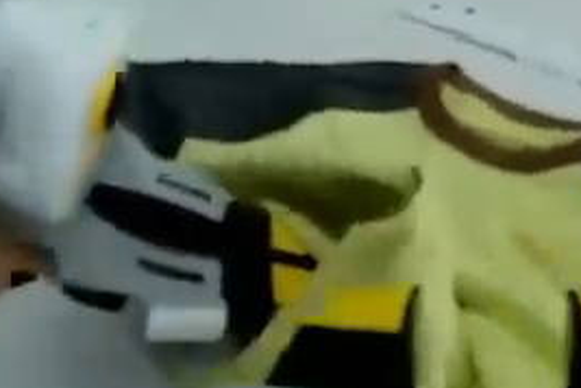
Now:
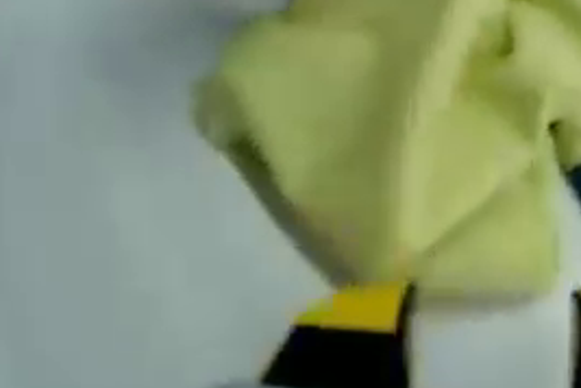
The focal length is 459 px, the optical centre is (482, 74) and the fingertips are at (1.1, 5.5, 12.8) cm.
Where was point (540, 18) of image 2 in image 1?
[501, 344]
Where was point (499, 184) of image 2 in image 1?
out of view
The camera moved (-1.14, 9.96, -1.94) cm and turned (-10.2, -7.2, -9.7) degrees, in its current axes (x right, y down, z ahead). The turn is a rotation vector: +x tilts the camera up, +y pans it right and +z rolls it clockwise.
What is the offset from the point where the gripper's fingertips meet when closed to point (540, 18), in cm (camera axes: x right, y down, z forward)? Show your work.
Match in image 1: (501, 344)
Lens distortion: too large to triangulate
Depth ≈ 18.3 cm
Right of the camera = (x − centre x) × depth / focal length = (540 − 482) × 18.3 / 459 = 2.3 cm
Down from the camera = (y − centre y) × depth / focal length = (18 − 74) × 18.3 / 459 = -2.2 cm
Offset = (right, down, depth) − fingertips = (2.3, -2.2, 18.3) − (1.1, 5.5, 12.8) = (1.2, -7.7, 5.5) cm
If I closed now, would that point be between the fingertips? no
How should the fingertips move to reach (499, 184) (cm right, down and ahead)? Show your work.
Match in image 1: out of view, so can't triangulate
Depth ≈ 14.7 cm
Right of the camera = (x − centre x) × depth / focal length = (499 − 482) × 14.7 / 459 = 0.5 cm
Down from the camera = (y − centre y) × depth / focal length = (184 − 74) × 14.7 / 459 = 3.5 cm
Offset = (right, down, depth) − fingertips = (0.5, 3.5, 14.7) − (1.1, 5.5, 12.8) = (-0.6, -2.0, 1.9) cm
If I closed now, would that point be between the fingertips? no
